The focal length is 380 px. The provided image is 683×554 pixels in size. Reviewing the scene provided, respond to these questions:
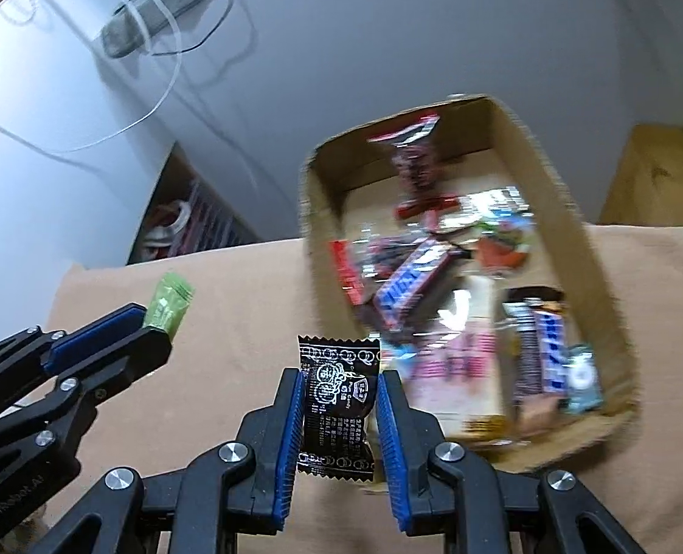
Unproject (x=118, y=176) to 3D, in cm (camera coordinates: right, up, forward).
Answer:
(-42.1, 19.3, 60.2)

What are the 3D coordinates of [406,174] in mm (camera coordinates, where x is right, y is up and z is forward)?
(50, 79, 279)

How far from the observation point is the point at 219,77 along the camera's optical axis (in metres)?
0.588

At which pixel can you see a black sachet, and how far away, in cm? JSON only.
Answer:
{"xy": [338, 406], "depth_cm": 12.0}

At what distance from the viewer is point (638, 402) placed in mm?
140

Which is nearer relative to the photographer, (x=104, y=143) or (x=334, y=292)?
(x=334, y=292)

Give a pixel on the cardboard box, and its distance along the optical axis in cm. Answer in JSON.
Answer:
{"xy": [565, 194], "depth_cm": 20.4}

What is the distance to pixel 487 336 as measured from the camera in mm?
207

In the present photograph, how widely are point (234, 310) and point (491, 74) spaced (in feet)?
1.777

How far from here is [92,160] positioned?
21.30 inches

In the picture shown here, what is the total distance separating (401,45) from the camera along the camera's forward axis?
50.6 centimetres

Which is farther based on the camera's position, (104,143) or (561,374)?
(104,143)

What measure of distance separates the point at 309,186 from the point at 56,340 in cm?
20.8

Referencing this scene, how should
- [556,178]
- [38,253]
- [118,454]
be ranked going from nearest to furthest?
[556,178] < [118,454] < [38,253]

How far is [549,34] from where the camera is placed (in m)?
0.424

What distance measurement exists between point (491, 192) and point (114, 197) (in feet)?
2.072

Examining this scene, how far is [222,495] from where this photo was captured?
63mm

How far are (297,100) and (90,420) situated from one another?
0.646 meters

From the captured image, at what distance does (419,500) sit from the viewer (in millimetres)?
66
